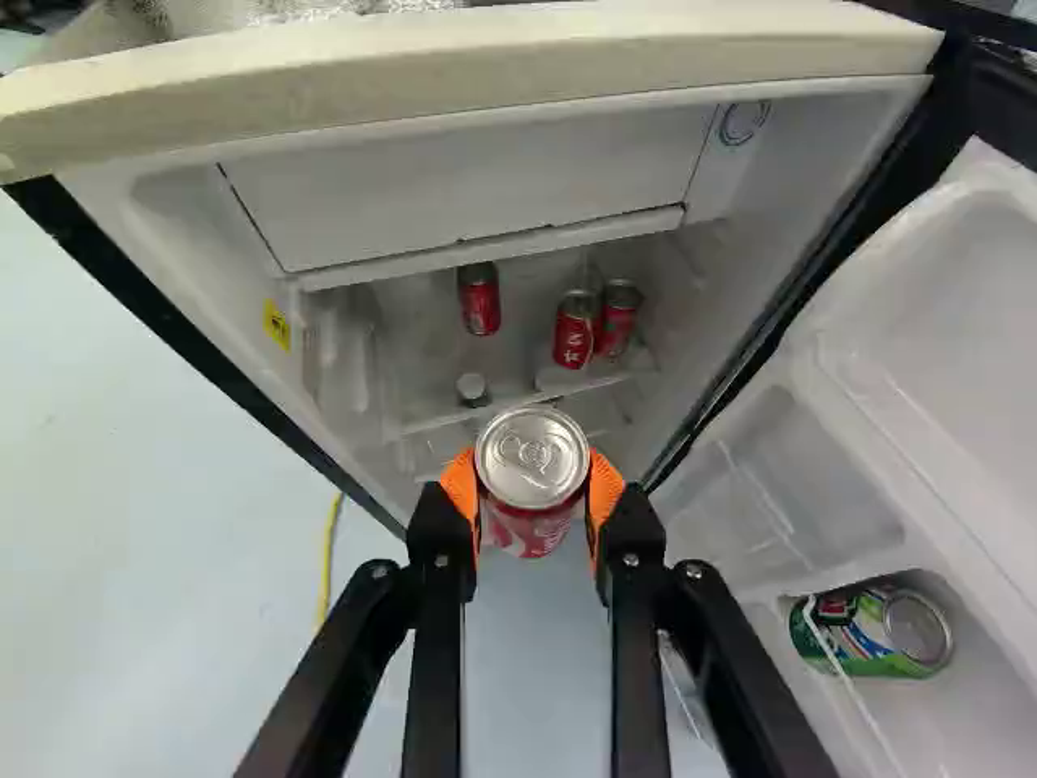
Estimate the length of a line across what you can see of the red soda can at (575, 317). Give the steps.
Physical size ≈ 10.6 cm
Edges: (571, 368), (578, 289)
Size in pixels = √((578 − 571)² + (368 − 289)²) = 79 px
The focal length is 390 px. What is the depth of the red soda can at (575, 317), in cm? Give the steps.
Distance = focal length × physical size / size in pixels = 390 × 10.6 / 79 = 52.3 cm
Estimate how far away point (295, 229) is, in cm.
25.7
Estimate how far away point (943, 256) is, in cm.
20.5
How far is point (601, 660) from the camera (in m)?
0.712
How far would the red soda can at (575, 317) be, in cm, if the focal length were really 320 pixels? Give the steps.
Distance = focal length × physical size / size in pixels = 320 × 10.6 / 79 = 42.9 cm
